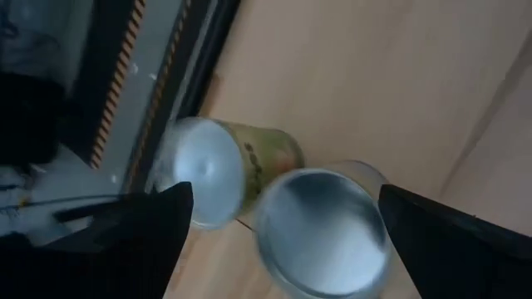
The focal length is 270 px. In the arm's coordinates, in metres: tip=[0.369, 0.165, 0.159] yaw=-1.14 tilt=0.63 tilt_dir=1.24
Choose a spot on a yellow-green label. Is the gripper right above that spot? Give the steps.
Yellow-green label: pixel (268, 154)
Where the gripper would land: (309, 195)
Gap right in the image ~ -0.037 m
Gap up in the image ~ 0.022 m
Image right, in the arm's axes = (cos(yaw), sin(yaw)) = (cos(-1.14), sin(-1.14)) = (0.418, -0.909)
Image up, in the arm's axes = (-sin(yaw), cos(yaw)) = (0.909, 0.418)
Move = gap right * image right + gap up * image up = -0.037 * (0.418, -0.909) + 0.022 * (0.909, 0.418) = (0.005, 0.043) m
New position = tip + move = (0.369, 0.165) + (0.005, 0.043) = (0.374, 0.208) m
Distance to move = sqrt(0.005**2 + 0.043**2) = 0.043 m
Lined up (within 0.02 m)? 0.043 >= 0.02, so no
